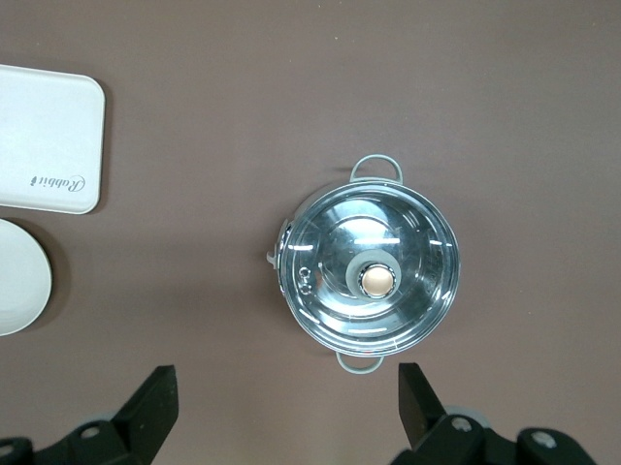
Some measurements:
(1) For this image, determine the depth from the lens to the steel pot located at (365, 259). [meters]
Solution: 0.469 meters
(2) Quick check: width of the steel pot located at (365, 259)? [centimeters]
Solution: 24.2 centimeters
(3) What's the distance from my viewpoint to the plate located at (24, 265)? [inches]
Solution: 24.6 inches
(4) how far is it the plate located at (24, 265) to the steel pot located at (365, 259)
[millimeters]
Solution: 572 millimeters
